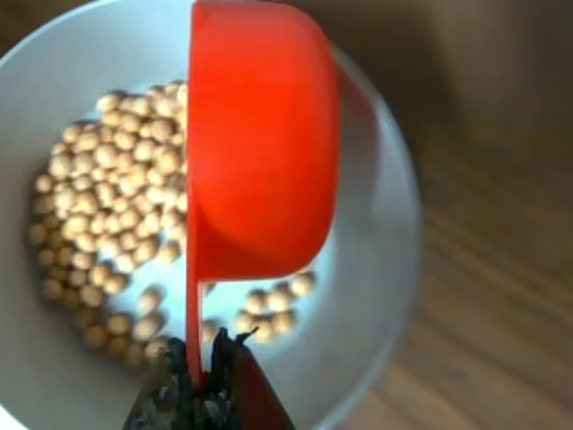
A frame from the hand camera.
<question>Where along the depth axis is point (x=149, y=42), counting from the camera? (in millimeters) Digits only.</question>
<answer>158</answer>
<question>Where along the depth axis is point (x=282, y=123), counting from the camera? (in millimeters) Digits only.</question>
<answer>98</answer>
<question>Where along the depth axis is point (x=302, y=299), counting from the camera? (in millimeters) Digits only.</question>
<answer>182</answer>
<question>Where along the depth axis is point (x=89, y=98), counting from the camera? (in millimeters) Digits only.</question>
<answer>171</answer>
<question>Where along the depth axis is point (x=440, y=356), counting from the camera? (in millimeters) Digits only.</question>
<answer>229</answer>
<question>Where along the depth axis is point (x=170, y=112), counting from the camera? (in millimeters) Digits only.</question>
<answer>175</answer>
